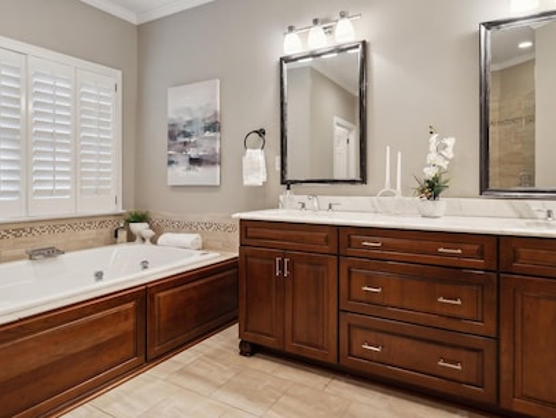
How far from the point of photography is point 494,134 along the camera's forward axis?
7.04 ft

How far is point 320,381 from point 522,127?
6.04 feet

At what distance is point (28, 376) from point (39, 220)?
5.34 feet

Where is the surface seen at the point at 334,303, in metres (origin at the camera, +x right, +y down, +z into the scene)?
(0.32, 0.52, 2.18)

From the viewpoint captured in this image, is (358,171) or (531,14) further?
(358,171)

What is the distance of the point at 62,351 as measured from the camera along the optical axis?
2.01m

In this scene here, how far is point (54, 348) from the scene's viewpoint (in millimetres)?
1972

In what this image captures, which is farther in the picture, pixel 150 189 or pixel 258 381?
pixel 150 189

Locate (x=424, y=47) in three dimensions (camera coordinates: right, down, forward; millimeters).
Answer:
(958, -1052, 2363)

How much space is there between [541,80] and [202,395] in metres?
2.52

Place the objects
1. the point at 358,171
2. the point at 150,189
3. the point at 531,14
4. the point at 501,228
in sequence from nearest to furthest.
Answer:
the point at 501,228 < the point at 531,14 < the point at 358,171 < the point at 150,189

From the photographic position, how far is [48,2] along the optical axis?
3122mm

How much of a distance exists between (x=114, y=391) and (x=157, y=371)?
261 millimetres

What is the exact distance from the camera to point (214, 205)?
346 centimetres

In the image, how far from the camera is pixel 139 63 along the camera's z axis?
3852 mm

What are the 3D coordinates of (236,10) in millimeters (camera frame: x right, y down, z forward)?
(-350, -1710, 3177)

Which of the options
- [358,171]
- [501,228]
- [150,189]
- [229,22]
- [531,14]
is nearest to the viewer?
[501,228]

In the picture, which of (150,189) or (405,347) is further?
(150,189)

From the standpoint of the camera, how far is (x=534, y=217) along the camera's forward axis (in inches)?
81.6

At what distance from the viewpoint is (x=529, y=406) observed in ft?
5.52

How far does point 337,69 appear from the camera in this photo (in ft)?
8.87

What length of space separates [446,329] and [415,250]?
1.30 ft

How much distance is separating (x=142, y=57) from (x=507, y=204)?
352 cm
